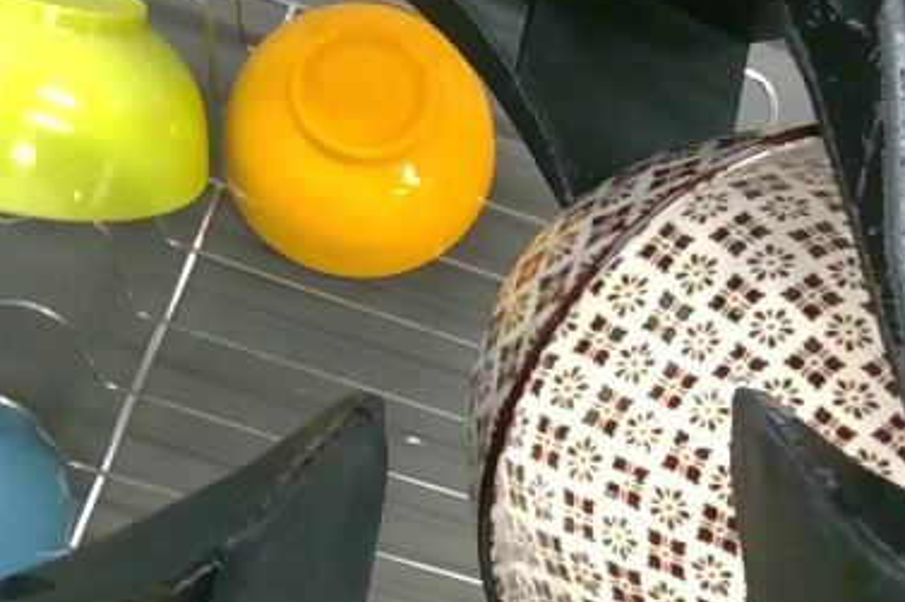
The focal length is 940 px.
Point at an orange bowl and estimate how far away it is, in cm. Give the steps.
Pixel: (361, 142)
Opposite edges: (360, 3), (360, 277)
Apparent size = 277 − 3 = 274 px
Real size ≈ 10.5 cm
Depth = focal length × real size ÷ apparent size = 940 × 10.5 ÷ 274 = 36.0 cm
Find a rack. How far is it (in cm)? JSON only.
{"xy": [164, 346], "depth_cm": 38.2}
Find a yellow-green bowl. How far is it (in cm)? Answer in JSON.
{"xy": [25, 94], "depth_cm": 28.7}
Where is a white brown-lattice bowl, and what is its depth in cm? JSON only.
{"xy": [704, 279], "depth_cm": 15.3}
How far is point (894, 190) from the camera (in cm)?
13.4
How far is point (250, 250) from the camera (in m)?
0.395
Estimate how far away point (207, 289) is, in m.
0.389
